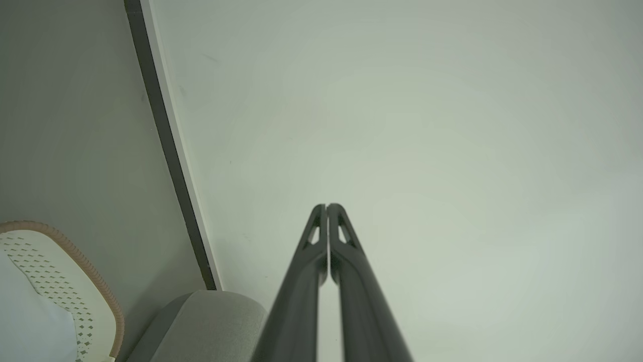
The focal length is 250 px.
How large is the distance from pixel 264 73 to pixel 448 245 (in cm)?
80.9

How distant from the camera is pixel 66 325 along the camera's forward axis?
1.254ft

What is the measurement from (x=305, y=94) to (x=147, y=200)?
0.526m

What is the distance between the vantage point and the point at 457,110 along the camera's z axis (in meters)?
0.651

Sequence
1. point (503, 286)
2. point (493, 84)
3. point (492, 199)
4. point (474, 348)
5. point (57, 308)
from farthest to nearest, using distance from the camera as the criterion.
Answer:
point (474, 348) → point (503, 286) → point (492, 199) → point (493, 84) → point (57, 308)

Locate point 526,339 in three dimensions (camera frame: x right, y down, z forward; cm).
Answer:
(97.4, 70.5, 111.1)

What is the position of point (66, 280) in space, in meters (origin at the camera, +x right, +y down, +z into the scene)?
(-0.394, 0.136, 0.354)

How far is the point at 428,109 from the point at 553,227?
62.9 cm

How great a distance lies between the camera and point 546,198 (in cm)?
75.9

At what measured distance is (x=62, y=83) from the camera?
16.76 inches

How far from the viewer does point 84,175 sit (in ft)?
1.578

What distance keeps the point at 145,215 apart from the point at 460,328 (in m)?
1.311

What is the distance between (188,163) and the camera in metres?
0.744

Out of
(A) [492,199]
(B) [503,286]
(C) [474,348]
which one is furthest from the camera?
(C) [474,348]

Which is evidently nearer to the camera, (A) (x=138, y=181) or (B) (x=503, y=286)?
(A) (x=138, y=181)

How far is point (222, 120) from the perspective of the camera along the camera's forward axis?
683mm

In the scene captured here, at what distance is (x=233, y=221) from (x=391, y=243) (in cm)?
55.8

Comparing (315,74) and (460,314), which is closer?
(315,74)

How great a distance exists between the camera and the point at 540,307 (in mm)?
999

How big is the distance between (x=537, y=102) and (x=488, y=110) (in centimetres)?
13.0

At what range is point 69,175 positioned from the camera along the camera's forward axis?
0.450 meters

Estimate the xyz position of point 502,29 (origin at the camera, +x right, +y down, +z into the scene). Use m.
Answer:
(0.428, -0.387, 0.558)

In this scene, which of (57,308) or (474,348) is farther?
(474,348)
